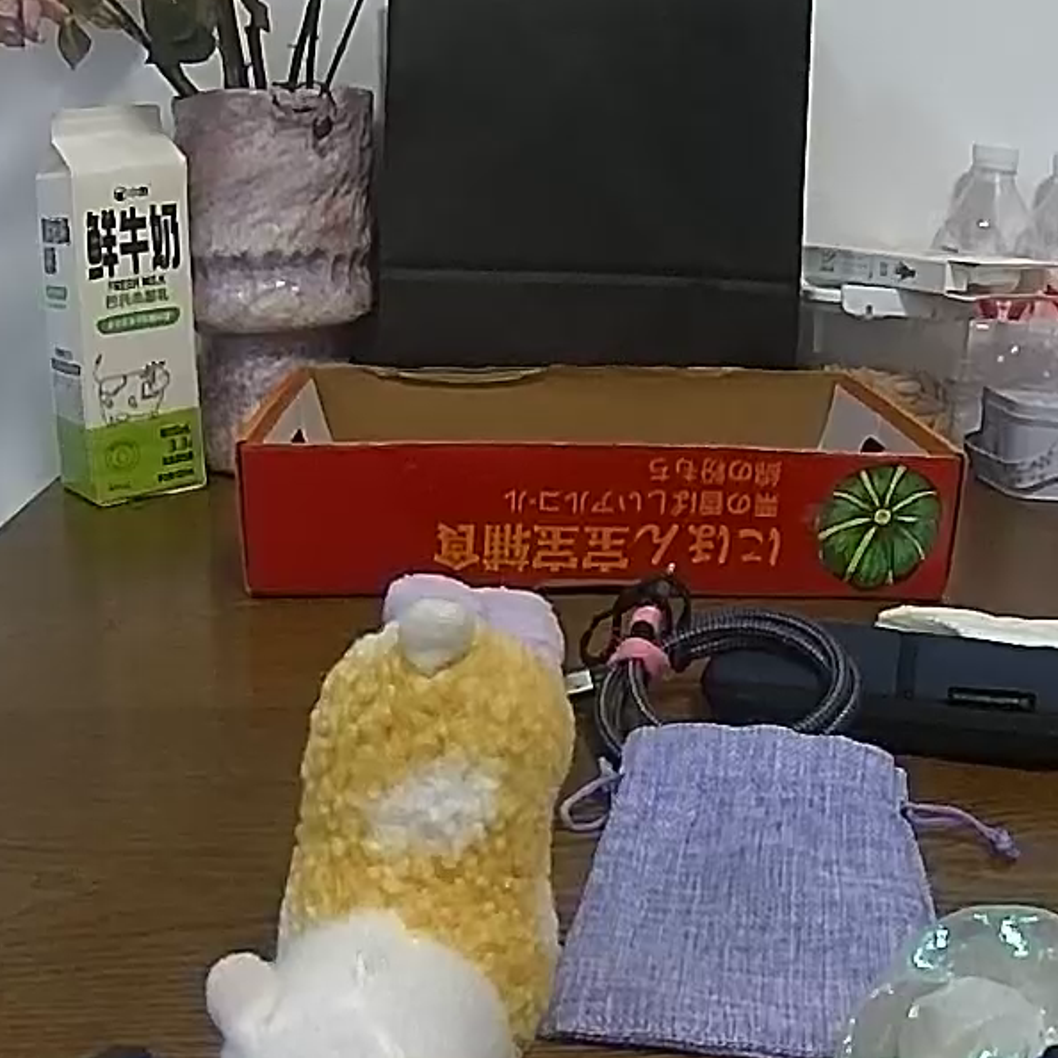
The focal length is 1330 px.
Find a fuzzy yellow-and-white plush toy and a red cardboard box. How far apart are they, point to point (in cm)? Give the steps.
Fuzzy yellow-and-white plush toy: pixel (373, 1049), depth ~ 21.6 cm
Red cardboard box: pixel (501, 478), depth ~ 56.8 cm
Difference in the image plane ~ 16.2 cm
Depth difference = 56.8 - 21.6 = 35.2 cm
Straight-line distance = sqrt(difference in the image plane**2 + depth difference**2) = sqrt(16.2**2 + 35.2**2) = 38.7 cm
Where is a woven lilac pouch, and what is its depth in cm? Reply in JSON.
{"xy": [759, 880], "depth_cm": 36.2}
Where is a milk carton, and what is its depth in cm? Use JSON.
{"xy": [116, 189], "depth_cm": 66.8}
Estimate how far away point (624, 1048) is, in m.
0.306
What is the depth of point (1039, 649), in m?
0.479
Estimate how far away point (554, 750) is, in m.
0.274
